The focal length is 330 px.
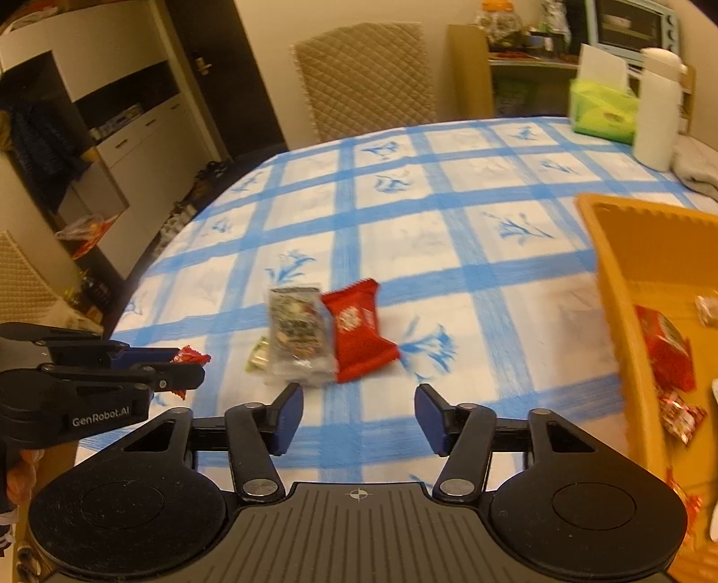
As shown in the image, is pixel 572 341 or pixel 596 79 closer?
pixel 572 341

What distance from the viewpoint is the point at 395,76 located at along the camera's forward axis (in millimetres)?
901

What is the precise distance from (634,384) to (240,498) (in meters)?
0.160

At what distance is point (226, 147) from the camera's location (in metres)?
2.778

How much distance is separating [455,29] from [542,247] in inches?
41.84

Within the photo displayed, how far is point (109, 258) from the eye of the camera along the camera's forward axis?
160.4 cm

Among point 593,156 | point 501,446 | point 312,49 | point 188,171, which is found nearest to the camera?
point 501,446

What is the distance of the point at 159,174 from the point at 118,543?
8.747 ft

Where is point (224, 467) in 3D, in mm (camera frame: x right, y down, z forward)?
(-90, 106, 196)

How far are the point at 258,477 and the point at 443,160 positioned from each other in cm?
43.4

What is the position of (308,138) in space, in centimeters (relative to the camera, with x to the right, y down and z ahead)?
(-20.6, -71.6, 126.4)

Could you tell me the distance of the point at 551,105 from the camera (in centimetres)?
102.1

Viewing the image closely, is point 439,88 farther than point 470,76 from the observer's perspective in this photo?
Yes

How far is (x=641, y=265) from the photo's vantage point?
200 millimetres

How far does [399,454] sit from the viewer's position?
0.184m

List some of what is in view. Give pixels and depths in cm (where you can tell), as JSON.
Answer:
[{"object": "clear snack packet", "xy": [296, 339]}, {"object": "orange basket", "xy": [615, 287], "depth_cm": 14.4}, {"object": "red snack packet", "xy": [359, 334], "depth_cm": 21.9}]

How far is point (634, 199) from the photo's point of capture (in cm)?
18.3

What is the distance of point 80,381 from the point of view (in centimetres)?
11.4
